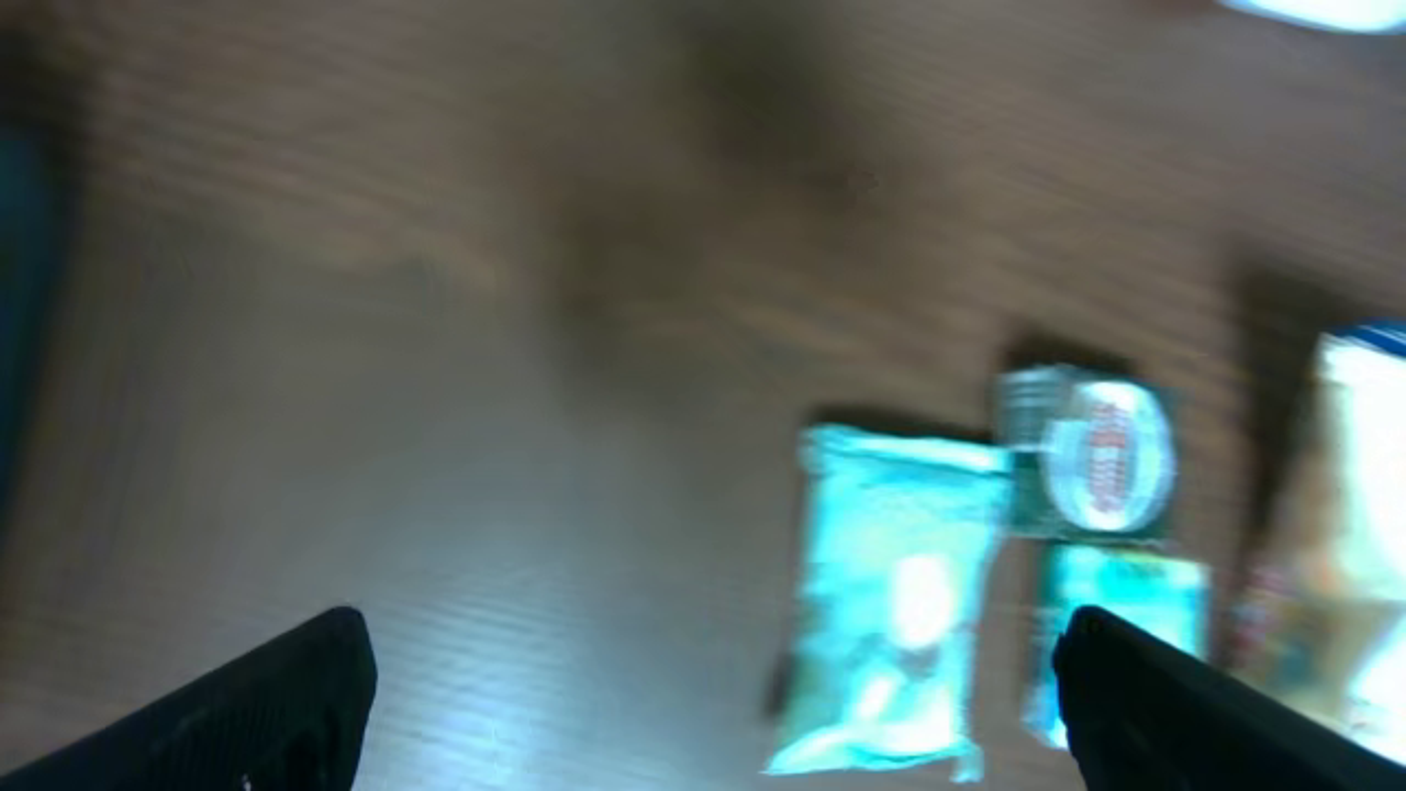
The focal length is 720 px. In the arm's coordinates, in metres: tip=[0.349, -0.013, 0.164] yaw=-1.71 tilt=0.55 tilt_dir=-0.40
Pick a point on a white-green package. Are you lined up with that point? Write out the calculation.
White-green package: pixel (910, 493)
Where the gripper would land: (633, 520)
Offset right in the image ≈ 0.098 m
Offset up in the image ≈ 0.012 m
Image right, in the arm's axes = (cos(yaw), sin(yaw)) = (cos(-1.71), sin(-1.71)) = (-0.139, -0.990)
Image up, in the arm's axes = (-sin(yaw), cos(yaw)) = (0.990, -0.139)
Move = offset right × image right + offset up × image up = 0.098 × (-0.139, -0.990) + 0.012 × (0.990, -0.139) = (-0.002, -0.099) m
New position = tip + move = (0.349, -0.013) + (-0.002, -0.099) = (0.347, -0.112) m
Distance to move = √((-0.002)² + (-0.099)²) = 0.099 m
Lined up (within 0.02 m)? 0.099 ≥ 0.02, so no
